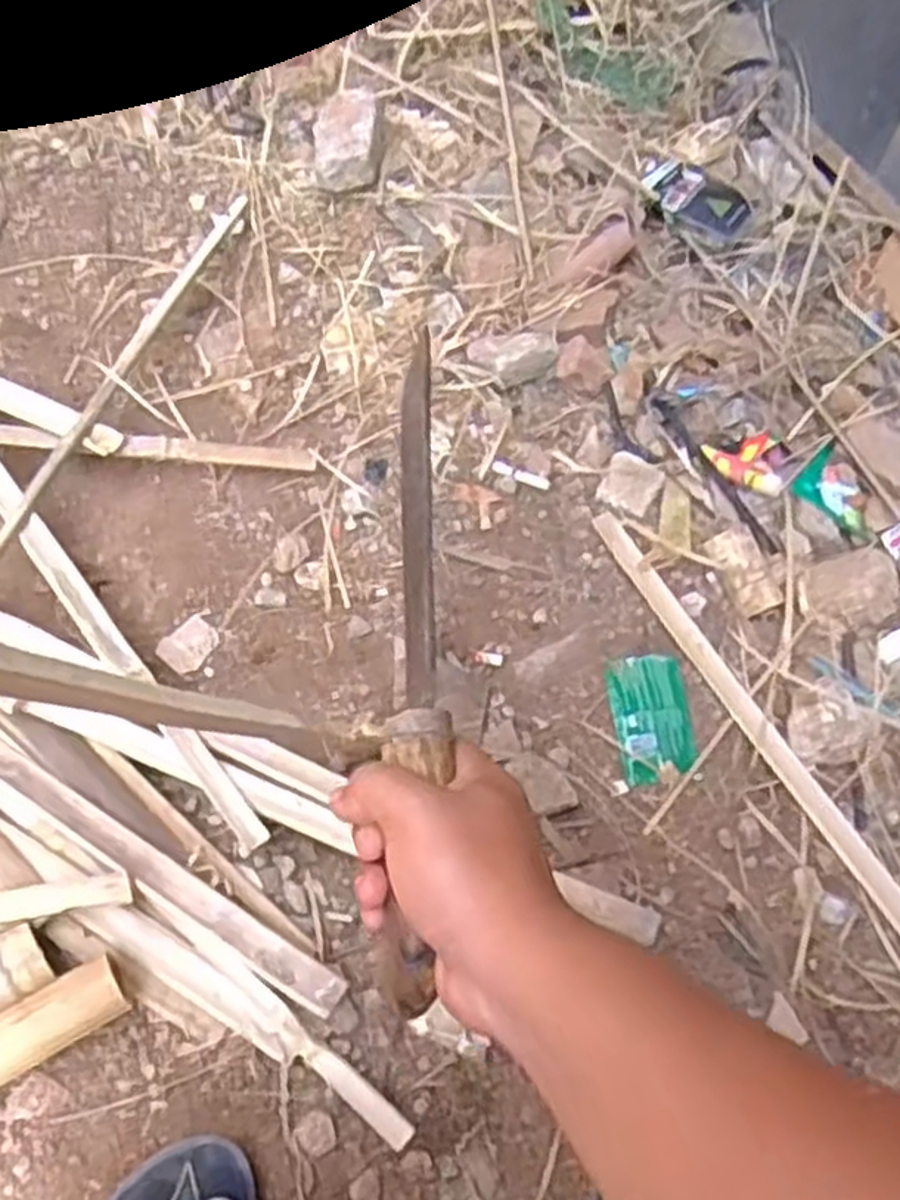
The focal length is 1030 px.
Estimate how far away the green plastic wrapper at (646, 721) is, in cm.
76.5
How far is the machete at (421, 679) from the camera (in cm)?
47.7
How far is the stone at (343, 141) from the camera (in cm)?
100.8
